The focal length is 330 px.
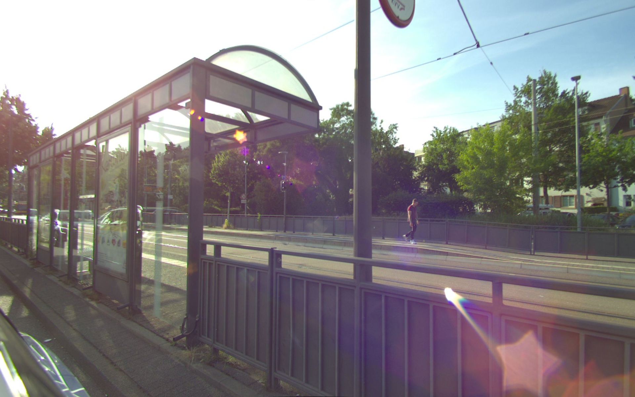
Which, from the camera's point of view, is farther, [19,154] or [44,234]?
[19,154]

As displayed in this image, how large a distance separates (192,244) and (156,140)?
481 inches

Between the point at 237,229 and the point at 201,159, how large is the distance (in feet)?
63.6

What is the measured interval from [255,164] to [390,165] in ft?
82.5

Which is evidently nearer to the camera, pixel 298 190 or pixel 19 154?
pixel 19 154

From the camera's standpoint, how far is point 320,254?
464 inches

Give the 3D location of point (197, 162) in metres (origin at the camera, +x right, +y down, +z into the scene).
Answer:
(-1.06, -0.31, 3.02)

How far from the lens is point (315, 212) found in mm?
32654

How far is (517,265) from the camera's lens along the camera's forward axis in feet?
29.4

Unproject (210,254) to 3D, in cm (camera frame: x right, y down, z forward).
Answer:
(-357, 193, 1154)

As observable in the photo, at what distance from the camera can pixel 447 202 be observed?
77.1 ft

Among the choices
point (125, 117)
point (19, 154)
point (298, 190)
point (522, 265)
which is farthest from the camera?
point (298, 190)

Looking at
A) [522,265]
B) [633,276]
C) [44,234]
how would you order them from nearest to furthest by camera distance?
[44,234] < [633,276] < [522,265]

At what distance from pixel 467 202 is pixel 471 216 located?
5.09 ft

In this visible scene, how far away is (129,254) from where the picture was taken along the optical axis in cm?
898

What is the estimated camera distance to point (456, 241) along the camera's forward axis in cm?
1280

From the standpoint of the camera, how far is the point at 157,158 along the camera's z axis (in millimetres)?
3480

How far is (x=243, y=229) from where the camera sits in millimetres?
21622

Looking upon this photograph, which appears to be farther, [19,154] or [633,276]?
[19,154]

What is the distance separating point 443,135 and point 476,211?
1241 cm

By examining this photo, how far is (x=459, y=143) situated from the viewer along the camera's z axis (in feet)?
98.7

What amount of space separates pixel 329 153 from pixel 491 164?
13830 millimetres

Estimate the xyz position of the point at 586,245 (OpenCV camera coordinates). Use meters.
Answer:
(8.51, 1.44, 10.24)
